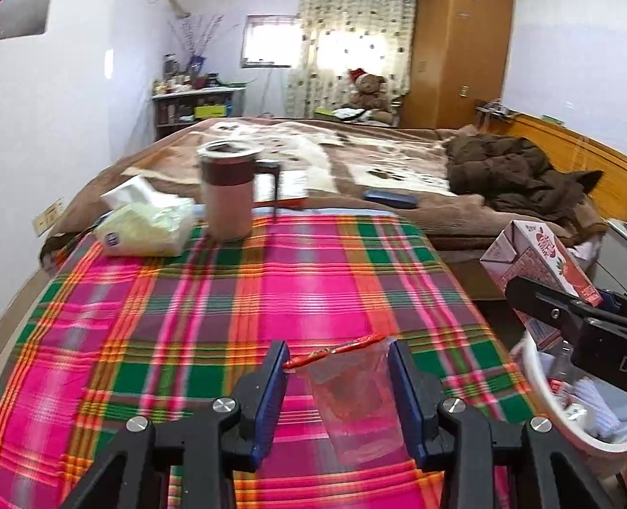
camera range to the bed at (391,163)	113.6 cm
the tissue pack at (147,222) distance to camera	35.2 cm
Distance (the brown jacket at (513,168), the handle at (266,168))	86.2 cm
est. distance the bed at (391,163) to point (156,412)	114.6 cm
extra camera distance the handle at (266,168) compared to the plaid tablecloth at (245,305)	7.4 cm
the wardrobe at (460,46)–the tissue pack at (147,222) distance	217.8 cm
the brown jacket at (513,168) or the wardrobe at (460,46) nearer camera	the brown jacket
